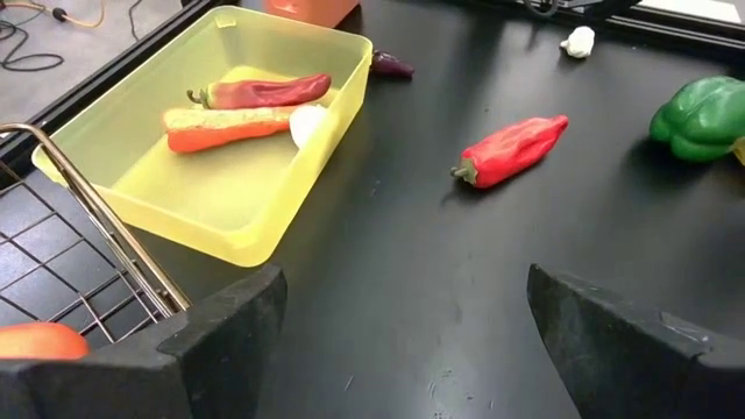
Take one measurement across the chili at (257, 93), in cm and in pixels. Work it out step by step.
Actual size ≈ 13.9 cm
Edges: (190, 98), (327, 88)
Size in the image = √((327 - 190)² + (98 - 88)²) = 137 px
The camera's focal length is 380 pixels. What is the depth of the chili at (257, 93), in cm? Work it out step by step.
Depth = focal length · actual size / size in the image = 380 · 13.9 / 137 = 38.6 cm
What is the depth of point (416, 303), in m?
0.292
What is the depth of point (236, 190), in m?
0.347
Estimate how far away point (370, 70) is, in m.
0.457
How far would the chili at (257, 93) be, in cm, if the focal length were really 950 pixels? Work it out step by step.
Depth = focal length · actual size / size in the image = 950 · 13.9 / 137 = 96.4 cm
